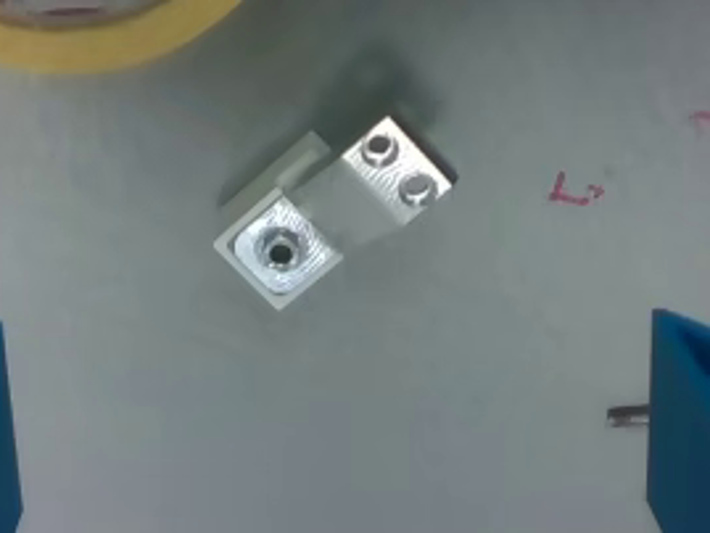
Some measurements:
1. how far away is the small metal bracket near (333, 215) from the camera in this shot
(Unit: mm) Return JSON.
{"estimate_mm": 411}
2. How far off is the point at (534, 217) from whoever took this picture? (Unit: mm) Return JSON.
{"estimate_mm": 457}
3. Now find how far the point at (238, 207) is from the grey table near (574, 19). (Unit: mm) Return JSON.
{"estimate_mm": 104}
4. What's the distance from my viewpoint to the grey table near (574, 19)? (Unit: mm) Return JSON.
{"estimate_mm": 431}
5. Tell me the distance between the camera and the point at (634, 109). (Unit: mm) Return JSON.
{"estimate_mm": 442}
